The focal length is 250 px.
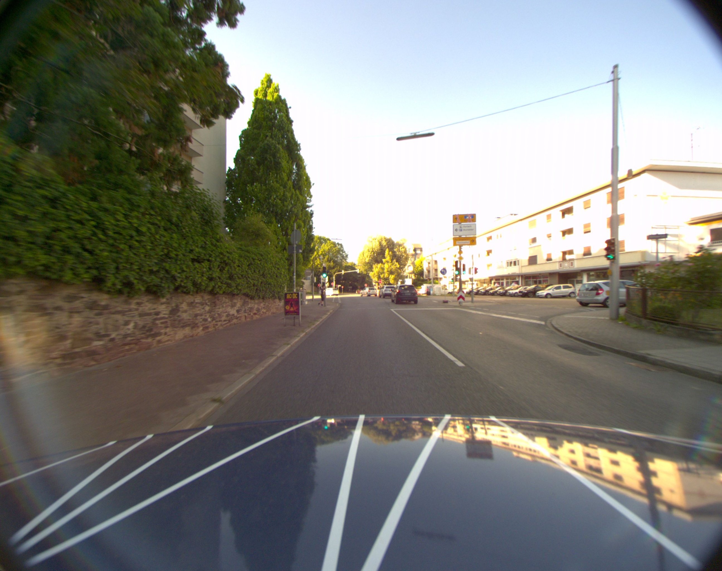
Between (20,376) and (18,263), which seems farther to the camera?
(20,376)

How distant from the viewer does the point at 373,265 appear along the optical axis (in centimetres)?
7258

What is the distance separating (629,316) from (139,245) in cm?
1446

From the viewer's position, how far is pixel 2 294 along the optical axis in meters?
3.44

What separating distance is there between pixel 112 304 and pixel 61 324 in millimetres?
850

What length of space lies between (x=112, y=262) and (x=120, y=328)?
140 cm

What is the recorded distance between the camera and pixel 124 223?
479cm

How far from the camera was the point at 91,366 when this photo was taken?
4526 mm

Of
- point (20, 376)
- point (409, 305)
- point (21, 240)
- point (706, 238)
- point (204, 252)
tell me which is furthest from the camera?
point (706, 238)

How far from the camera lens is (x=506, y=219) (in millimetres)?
48816

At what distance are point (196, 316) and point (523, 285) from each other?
1795 inches

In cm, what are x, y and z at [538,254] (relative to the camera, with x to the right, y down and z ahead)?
(2621, -509, 3774)

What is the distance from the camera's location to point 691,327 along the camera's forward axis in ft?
21.6

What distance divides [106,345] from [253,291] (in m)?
5.62

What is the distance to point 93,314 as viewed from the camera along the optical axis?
4570 millimetres

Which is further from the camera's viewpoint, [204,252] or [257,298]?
[257,298]

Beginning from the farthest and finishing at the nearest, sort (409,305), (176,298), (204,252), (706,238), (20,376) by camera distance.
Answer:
(706,238) → (409,305) → (204,252) → (176,298) → (20,376)

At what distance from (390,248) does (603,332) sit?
6583cm

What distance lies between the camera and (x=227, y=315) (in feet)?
29.0

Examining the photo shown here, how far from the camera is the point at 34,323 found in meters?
3.76

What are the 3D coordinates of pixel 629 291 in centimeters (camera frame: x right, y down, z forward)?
(917, 11, 869)

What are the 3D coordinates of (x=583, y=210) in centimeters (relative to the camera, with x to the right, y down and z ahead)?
(2688, -944, 3076)

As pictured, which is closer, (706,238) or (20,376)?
(20,376)
